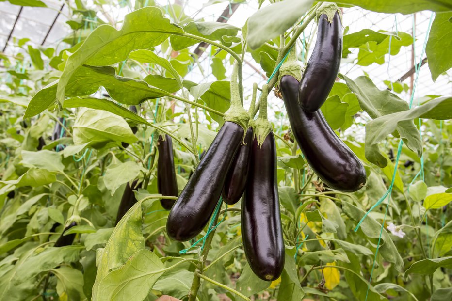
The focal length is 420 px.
1. How much distance lies between the green calyx at pixel column 236, row 103 and the eggplant at pixel column 263, row 213, point to point? Reply in plain English.
Estimated: 16.6 centimeters.
2. How much distance lies between the green leaf at pixel column 119, row 42 and the eggplant calyx at pixel column 262, row 119, point to point? Reply in plain English.
Estimated: 22.2 centimeters.
3. How much distance lies between the point at column 253, row 134 and the point at column 185, row 214, point to point? Reply in plain English.
Estimated: 16.1 centimeters.
4. How much distance lies between the point at column 175, row 224 and the point at column 276, row 253, point to point? Reply in plain English.
Estimated: 12.8 centimeters.
5. Camera distance of the eggplant calyx at pixel column 262, row 119? Reply in plain English.
About 59.4 centimeters.
6. From where this photo was taken, how far away is the green leaf at pixel column 119, row 42? Reply in plain English.
It's about 56.5 centimeters away.
7. Depth check: which is nearer the camera, the point at column 276, row 253 or the green calyx at pixel column 236, row 103? Reply in plain English.
The point at column 276, row 253, by the look of it.
